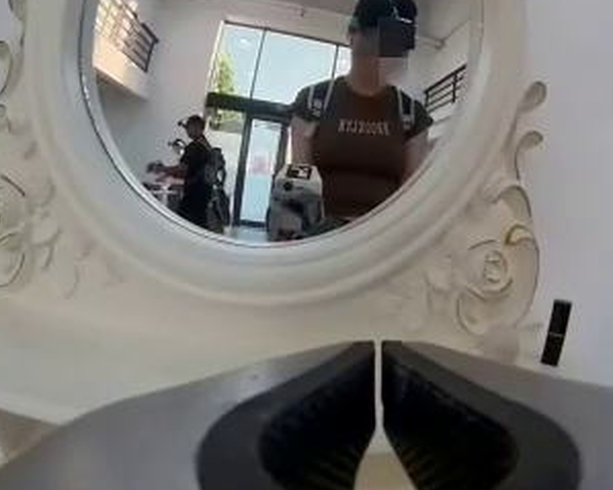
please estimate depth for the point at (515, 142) approx. 10.8 inches
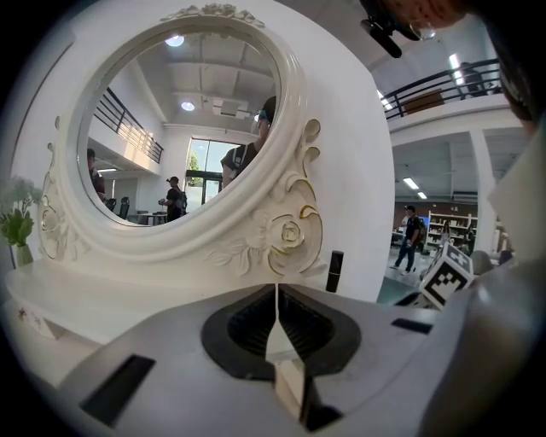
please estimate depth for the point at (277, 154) approx. 7.4 inches
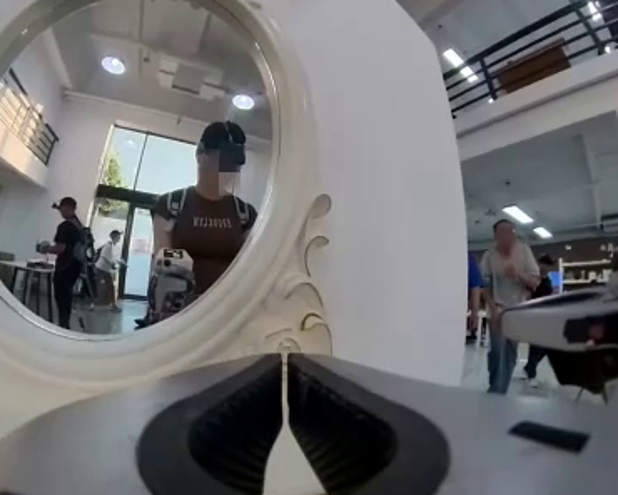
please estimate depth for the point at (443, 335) approx. 24.7 inches
